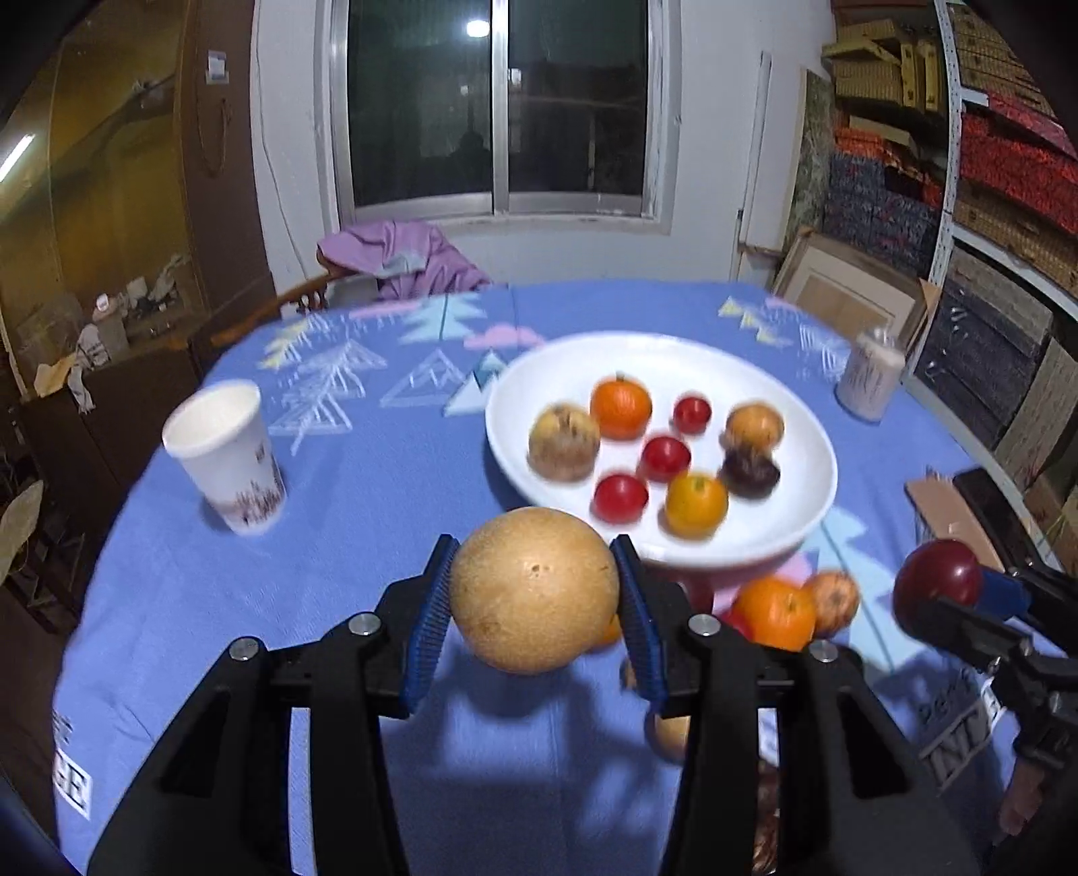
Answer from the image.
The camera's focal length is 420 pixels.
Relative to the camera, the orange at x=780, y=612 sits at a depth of 6.1 inches.
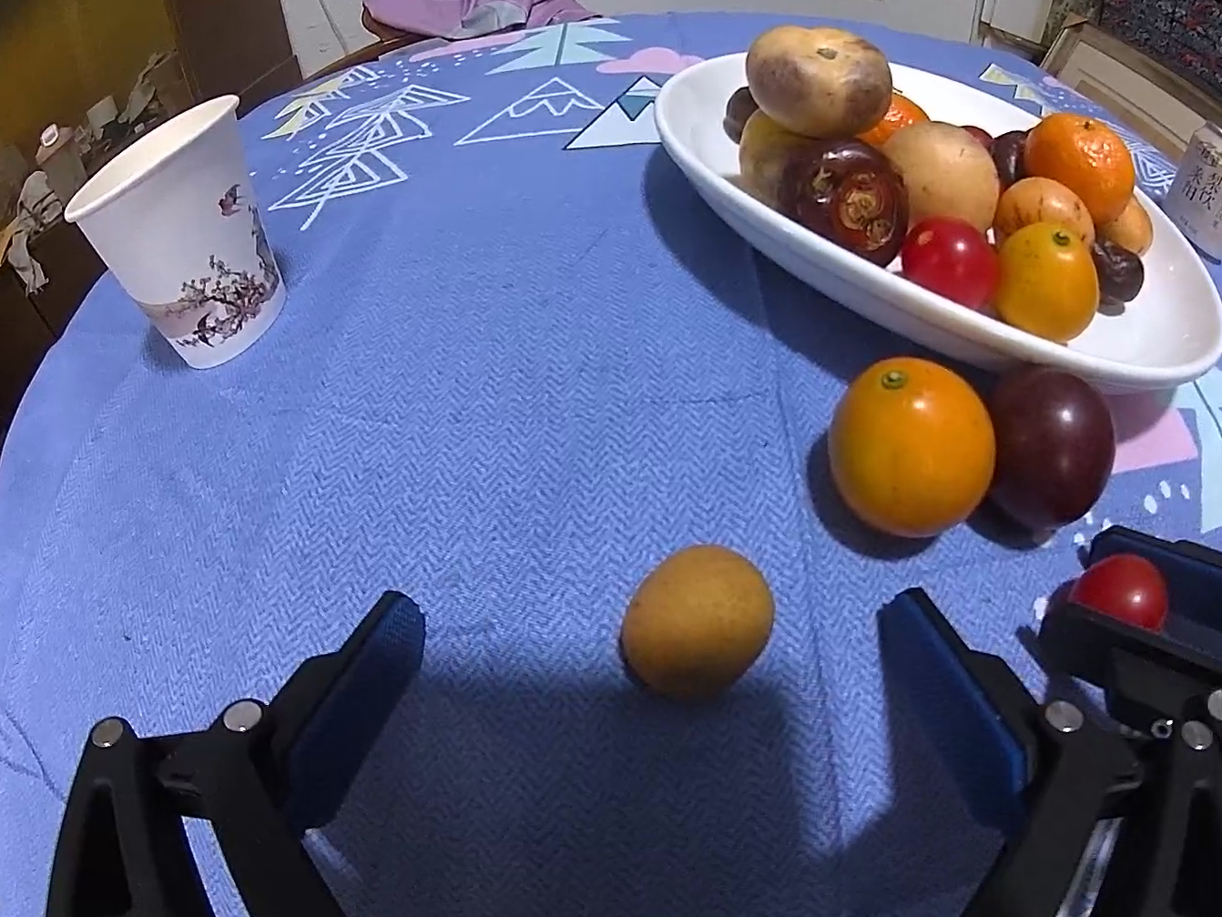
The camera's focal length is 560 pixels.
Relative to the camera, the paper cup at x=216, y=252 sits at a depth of 5.3 inches.
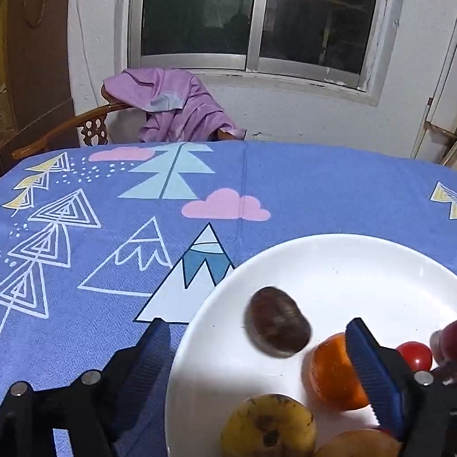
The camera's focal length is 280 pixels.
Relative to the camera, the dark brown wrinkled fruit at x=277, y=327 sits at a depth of 6.0 inches.
